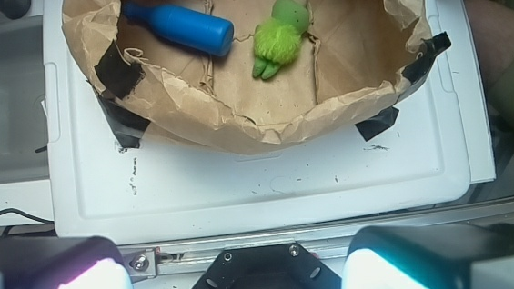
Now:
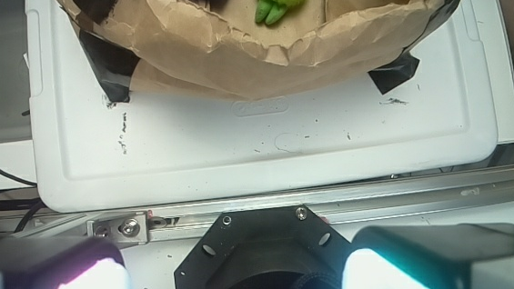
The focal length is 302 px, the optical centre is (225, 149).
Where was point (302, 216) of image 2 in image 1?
[295, 253]
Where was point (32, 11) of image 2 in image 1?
[50, 63]
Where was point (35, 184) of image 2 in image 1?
[52, 222]
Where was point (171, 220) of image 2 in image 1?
[177, 255]
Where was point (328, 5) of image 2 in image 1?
[317, 62]
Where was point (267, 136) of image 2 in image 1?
[263, 179]
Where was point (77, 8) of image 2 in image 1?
[103, 86]
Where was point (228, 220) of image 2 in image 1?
[229, 256]
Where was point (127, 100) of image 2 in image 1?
[138, 146]
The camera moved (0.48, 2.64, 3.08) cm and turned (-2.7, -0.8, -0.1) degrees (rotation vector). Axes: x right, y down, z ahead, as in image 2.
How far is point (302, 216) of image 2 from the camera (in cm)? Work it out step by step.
In image 1: (295, 253)
Lens distortion: small
With the camera's turn undone = (295, 253) rotated by (2.7, 0.8, 0.1) degrees = (298, 238)
Shift in y = 238 − 216 = 22 px
Pixels from centre = 238 − 149 = 89 px
Depth = (focal length × move down − pixels from centre × move ahead) / shift = (302 × 2.64 − 89 × 3.08) / 22 = (797.28 − 274.12) / 22 = 523.16 / 22 = 23.8 cm
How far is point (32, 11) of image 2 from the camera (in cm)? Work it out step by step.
In image 1: (50, 63)
Lens distortion: too large to triangulate
Estimated depth ≈ 26.9 cm
